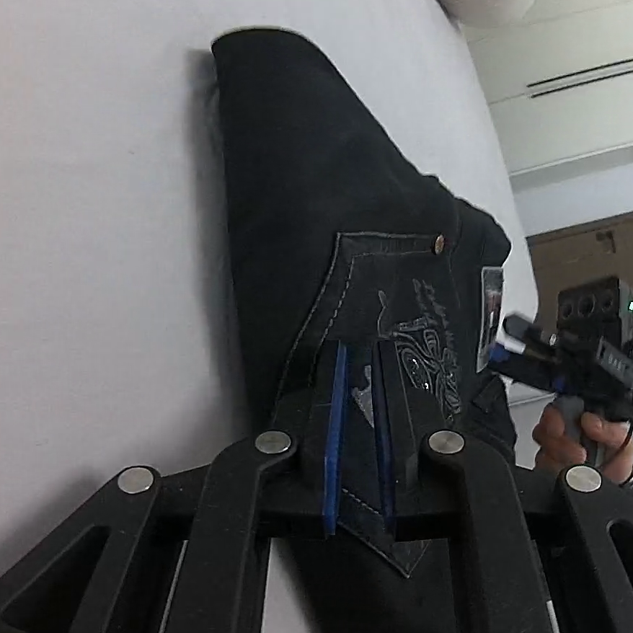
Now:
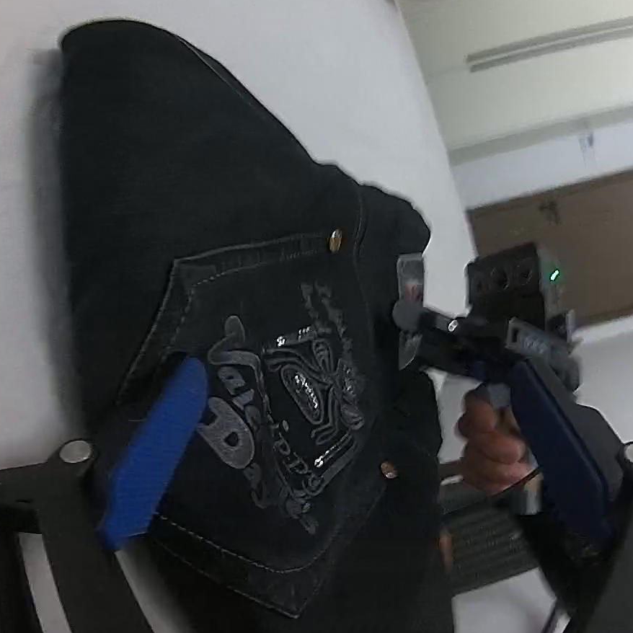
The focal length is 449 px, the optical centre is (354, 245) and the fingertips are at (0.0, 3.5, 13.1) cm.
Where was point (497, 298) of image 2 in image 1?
[583, 322]
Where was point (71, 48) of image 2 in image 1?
[227, 49]
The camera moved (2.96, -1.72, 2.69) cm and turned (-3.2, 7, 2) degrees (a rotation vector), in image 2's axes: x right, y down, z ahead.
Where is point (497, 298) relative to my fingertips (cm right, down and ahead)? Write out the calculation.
Same point in image 1: (583, 322)
Lens distortion: too large to triangulate
Estimated depth ≈ 37.0 cm
Right of the camera ≈ 12.4 cm
Down from the camera ≈ 4.6 cm
Offset = (right, down, depth) - fingertips = (12.4, 4.6, 37.0) - (0.0, 3.5, 13.1) = (12.4, 1.1, 23.9) cm
Between the fingers? no
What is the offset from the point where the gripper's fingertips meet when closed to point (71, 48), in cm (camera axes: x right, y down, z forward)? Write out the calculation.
Same point in image 1: (227, 49)
Lens distortion: too large to triangulate
Estimated depth ≈ 12.6 cm
Right of the camera ≈ -10.1 cm
Down from the camera ≈ -7.1 cm
Offset = (right, down, depth) - fingertips = (-10.1, -7.1, 12.6) - (0.0, 3.5, 13.1) = (-10.1, -10.6, -0.5) cm
Between the fingers? no
